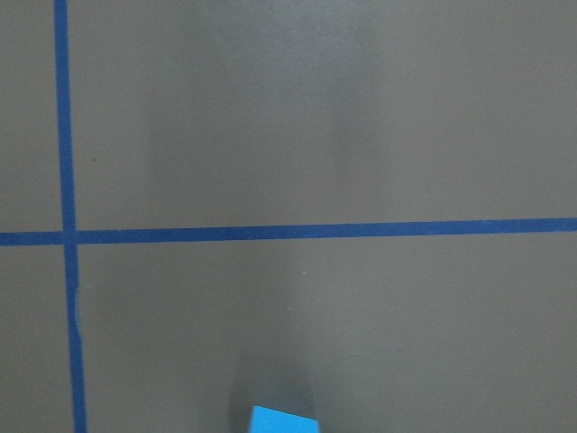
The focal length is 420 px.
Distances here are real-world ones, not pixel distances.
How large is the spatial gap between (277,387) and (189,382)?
66 mm

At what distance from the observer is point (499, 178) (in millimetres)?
310

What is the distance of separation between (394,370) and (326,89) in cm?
21.6

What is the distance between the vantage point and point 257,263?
31.1cm

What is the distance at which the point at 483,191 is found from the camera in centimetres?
31.0

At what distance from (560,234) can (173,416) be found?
0.321m

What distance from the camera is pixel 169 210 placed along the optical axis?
311 millimetres

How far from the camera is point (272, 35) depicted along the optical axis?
0.309 meters

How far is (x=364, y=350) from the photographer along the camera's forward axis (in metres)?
0.313

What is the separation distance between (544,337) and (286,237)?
208 mm

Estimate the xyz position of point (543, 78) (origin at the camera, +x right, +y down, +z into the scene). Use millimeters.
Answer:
(189, -101, 308)

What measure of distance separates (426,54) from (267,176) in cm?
14.9

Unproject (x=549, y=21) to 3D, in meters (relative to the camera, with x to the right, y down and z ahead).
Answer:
(0.194, -0.144, 0.307)

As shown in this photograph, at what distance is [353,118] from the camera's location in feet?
1.014

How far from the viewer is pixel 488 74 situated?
1.011 ft

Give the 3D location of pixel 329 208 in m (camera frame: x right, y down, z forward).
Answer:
(0.030, -0.005, 0.310)

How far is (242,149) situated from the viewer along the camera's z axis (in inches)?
12.20

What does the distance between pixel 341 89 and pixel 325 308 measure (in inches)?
6.42
